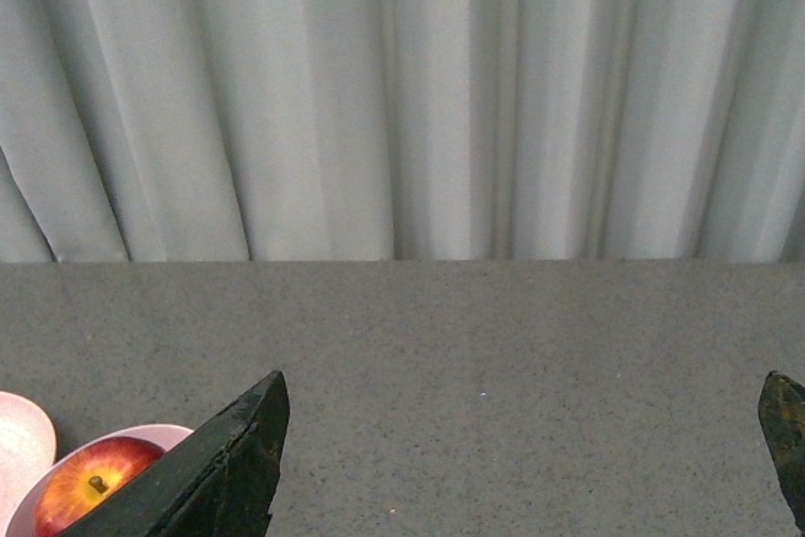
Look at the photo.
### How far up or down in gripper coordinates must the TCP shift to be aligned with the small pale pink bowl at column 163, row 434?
down by 9.7 inches

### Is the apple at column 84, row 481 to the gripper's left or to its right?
left

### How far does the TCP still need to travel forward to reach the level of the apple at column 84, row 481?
around 6.1 inches

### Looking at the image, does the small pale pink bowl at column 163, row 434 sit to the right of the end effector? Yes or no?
no

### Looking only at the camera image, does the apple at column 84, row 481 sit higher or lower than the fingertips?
lower

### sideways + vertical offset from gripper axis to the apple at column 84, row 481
left by 9.4 inches, then down by 8.7 inches

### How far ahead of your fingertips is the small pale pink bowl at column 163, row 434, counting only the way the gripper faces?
around 8.5 inches

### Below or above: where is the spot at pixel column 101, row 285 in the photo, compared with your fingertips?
above

